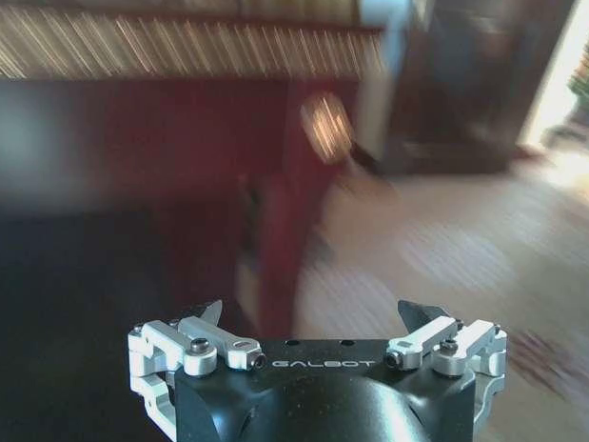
Input: Estimate how far from the lens the surface at column 306, row 98 is.
A: 170 mm
B: 329 mm
C: 637 mm
Output: B: 329 mm
Input: Estimate how far from the lens the surface at column 323, row 190 is.
A: 1613 mm
B: 402 mm
C: 201 mm
D: 806 mm
Output: B: 402 mm
Input: Estimate how far from the lens the surface at column 355, row 331 is.
A: 1063 mm
B: 1556 mm
C: 2278 mm
Output: A: 1063 mm
Input: Estimate how far from the lens the surface at column 48, row 31 is.
A: 239 mm
B: 509 mm
Output: A: 239 mm
Input: Estimate how far from the lens the surface at column 316, row 79 is.
A: 1405 mm
B: 328 mm
C: 678 mm
Output: B: 328 mm
Input: Estimate how far from the lens the surface at column 272, row 37 is.
A: 859 mm
B: 598 mm
C: 417 mm
D: 290 mm
Output: D: 290 mm
Input: depth of the surface at column 159, row 80
A: 951 mm
B: 1770 mm
C: 511 mm
D: 275 mm
Output: D: 275 mm
